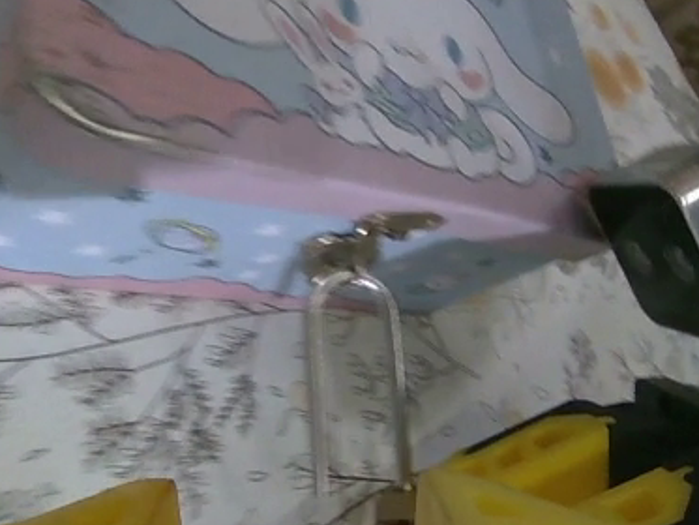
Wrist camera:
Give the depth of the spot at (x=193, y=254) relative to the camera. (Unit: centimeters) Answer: about 16.4 cm
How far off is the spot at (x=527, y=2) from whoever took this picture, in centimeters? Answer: about 21.9 cm
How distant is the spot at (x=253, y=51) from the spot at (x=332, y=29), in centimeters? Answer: about 2.5 cm
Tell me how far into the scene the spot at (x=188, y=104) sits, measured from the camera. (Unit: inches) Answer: about 4.7 in
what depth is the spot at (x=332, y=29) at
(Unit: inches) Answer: about 6.0 in
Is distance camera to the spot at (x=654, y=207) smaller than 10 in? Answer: yes
